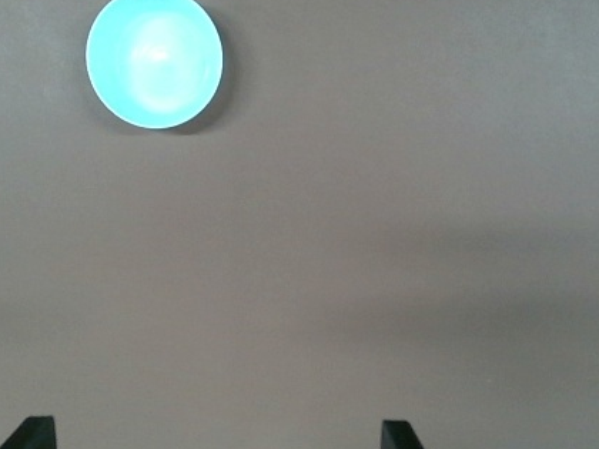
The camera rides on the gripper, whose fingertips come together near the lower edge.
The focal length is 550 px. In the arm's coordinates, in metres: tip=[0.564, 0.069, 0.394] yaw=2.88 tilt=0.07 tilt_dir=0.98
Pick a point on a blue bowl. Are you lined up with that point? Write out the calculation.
Blue bowl: at (153, 50)
Where the gripper would land: (254, 220)
Error right in the picture ≈ -0.092 m
Error up in the picture ≈ 0.164 m
Picture right, in the arm's axes = (cos(yaw), sin(yaw)) = (cos(2.88), sin(2.88)) = (-0.966, 0.259)
Picture up, in the arm's axes = (-sin(yaw), cos(yaw)) = (-0.259, -0.966)
Move = error right * picture right + error up * picture up = -0.092 * (-0.966, 0.259) + 0.164 * (-0.259, -0.966) = (0.046, -0.182) m
New position = tip + move = (0.564, 0.069) + (0.046, -0.182) = (0.610, -0.113) m
Length of the move = sqrt(0.046^2 + (-0.182)^2) = 0.188 m
Lined up (within 0.02 m)? 0.188 >= 0.02, so no
